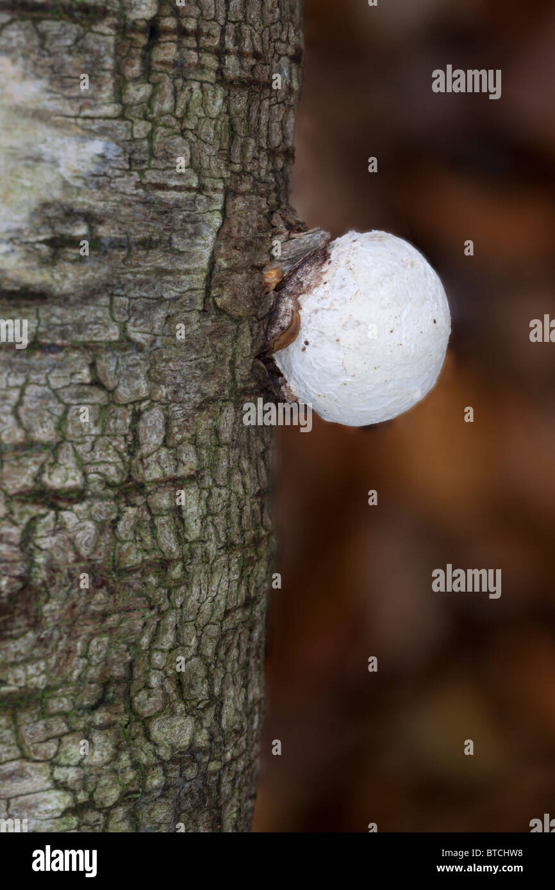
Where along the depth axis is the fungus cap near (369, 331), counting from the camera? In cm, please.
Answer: 24.6 centimetres
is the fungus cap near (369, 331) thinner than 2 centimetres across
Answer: no
